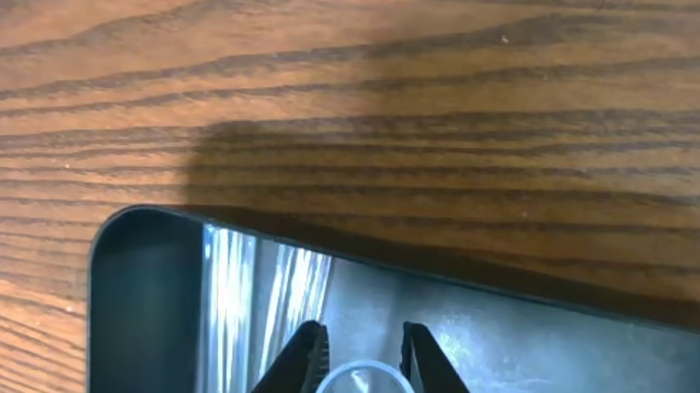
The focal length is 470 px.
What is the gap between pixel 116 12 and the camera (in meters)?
0.17

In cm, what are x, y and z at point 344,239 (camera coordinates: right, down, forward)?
(-0.2, 1.5, 15.6)

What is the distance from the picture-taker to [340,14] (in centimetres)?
14.8

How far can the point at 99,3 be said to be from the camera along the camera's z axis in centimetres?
17.4

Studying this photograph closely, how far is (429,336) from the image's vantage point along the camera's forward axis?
0.293 ft

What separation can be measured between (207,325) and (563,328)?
0.12 meters

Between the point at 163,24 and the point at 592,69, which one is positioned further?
the point at 163,24

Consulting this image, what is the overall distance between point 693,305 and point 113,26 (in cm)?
21.1

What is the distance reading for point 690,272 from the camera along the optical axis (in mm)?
128

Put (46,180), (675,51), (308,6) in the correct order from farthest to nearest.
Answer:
(46,180), (308,6), (675,51)

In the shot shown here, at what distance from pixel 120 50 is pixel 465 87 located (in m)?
0.12

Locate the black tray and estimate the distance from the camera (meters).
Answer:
(137, 331), 0.148 meters

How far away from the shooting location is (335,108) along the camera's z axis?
152 mm

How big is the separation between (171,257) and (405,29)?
10.4cm

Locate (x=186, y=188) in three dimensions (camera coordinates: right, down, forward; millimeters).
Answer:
(-60, -3, 173)

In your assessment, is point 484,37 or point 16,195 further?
point 16,195

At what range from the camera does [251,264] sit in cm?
16.1

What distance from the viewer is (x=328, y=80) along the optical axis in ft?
0.50
